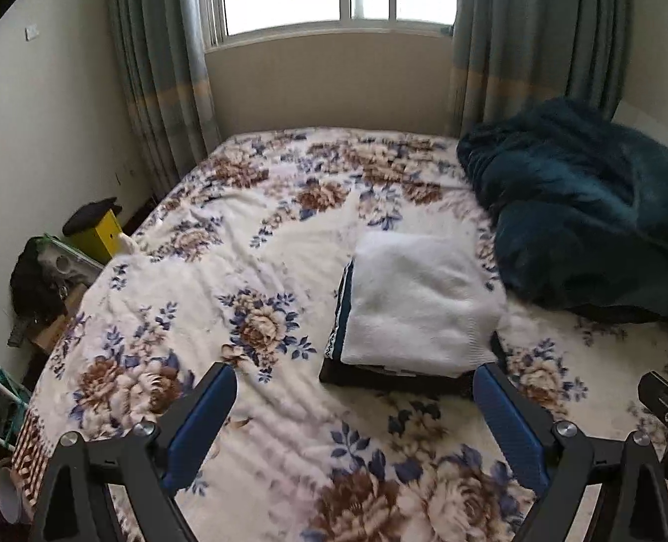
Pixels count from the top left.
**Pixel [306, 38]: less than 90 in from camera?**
Yes

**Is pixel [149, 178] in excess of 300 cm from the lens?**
No

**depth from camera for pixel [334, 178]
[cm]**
The camera is 97.0 cm from pixel [334, 178].

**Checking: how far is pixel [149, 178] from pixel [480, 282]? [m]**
2.144 m

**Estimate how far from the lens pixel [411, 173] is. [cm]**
The camera is 96.3 cm from pixel [411, 173].

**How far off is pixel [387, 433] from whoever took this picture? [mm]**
I'd estimate 429 mm.

